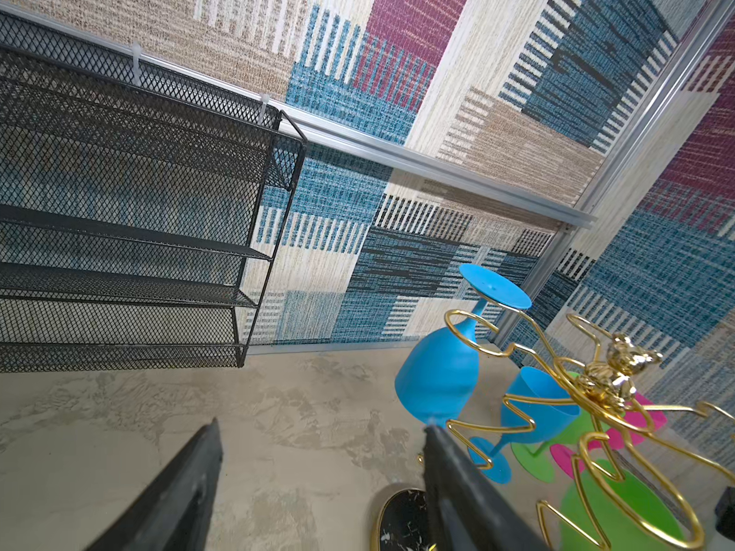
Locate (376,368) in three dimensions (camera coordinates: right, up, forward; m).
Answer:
(0.013, -0.179, 0.653)

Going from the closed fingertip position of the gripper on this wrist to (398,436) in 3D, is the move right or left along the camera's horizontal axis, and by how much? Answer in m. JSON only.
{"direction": "right", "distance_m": 0.062}

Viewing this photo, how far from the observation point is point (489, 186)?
0.595m

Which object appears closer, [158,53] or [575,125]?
[158,53]

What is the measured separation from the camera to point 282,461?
1.352ft

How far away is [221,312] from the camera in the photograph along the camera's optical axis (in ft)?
1.567

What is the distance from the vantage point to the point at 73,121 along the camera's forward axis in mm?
271

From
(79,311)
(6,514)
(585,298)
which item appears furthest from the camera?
(585,298)

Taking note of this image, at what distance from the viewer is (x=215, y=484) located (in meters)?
0.083

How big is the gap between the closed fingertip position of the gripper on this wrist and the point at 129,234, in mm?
376

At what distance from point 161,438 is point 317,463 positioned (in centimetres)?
20.9

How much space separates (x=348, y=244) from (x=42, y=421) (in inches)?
19.29

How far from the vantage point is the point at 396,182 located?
1.848 feet

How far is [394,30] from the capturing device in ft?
1.375

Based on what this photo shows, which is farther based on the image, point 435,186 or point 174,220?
point 435,186

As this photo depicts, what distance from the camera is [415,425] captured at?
570 mm

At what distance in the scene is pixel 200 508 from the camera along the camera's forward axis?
0.073m

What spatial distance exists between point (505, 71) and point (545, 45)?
7.7 cm

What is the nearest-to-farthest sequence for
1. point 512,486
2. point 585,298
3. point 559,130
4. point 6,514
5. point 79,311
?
point 6,514 → point 79,311 → point 512,486 → point 559,130 → point 585,298

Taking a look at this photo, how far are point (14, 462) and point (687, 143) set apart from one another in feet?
3.899

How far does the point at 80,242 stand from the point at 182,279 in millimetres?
134

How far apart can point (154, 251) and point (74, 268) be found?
101 millimetres

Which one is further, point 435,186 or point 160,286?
point 435,186

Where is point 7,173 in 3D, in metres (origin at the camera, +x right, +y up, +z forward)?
(-0.407, 0.108, 0.288)

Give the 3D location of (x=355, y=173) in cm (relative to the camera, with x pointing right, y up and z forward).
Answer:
(-2.4, 15.9, 51.4)

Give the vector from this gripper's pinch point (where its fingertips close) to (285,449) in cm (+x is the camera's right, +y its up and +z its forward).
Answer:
(-10.3, -18.1, 33.4)

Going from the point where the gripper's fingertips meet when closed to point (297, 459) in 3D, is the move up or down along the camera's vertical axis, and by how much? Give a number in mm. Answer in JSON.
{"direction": "down", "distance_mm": 191}
